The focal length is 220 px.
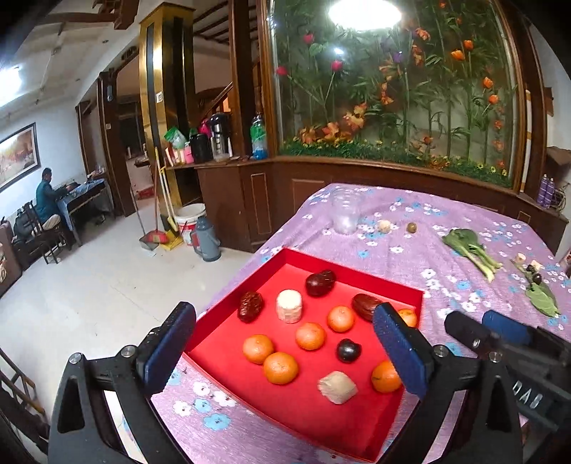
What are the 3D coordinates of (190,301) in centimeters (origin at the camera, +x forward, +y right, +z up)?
(134.4, -63.9, -41.0)

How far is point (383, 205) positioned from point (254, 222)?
1.208 meters

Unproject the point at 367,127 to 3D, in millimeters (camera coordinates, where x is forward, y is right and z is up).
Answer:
(1187, 522, 712)

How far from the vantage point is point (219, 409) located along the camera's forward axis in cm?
17.1

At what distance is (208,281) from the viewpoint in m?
1.507

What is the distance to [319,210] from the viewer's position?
22.42 inches

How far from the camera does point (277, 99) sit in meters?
1.294

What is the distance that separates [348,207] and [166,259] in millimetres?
1816

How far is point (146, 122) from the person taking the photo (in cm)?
162.9

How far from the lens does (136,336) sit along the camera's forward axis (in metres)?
1.056

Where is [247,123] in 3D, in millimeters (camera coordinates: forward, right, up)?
(1453, -278, 873)

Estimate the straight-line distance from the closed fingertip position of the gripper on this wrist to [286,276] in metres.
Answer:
0.221

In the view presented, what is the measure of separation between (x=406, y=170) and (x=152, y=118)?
217.4 centimetres

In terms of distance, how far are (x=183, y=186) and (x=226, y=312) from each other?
1.979 m

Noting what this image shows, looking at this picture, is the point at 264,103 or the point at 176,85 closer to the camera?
the point at 264,103

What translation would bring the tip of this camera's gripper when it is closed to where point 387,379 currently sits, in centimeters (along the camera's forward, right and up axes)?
(3.3, 9.9, -9.9)

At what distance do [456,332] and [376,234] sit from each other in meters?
0.373

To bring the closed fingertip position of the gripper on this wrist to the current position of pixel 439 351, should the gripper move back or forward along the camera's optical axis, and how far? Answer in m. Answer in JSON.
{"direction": "back", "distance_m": 0.069}

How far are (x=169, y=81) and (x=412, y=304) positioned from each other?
7.530 ft

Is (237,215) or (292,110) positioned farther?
(237,215)

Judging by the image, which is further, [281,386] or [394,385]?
[281,386]

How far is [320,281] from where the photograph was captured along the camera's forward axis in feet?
0.986

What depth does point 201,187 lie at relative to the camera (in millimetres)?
1646

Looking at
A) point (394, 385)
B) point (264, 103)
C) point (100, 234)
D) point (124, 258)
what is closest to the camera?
point (394, 385)

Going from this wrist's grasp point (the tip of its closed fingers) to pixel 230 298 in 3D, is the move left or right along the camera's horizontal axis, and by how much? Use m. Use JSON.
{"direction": "left", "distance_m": 0.070}

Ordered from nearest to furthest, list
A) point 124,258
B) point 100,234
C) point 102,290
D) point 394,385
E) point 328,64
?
point 394,385 < point 328,64 < point 102,290 < point 124,258 < point 100,234

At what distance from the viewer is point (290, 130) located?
1.408 m
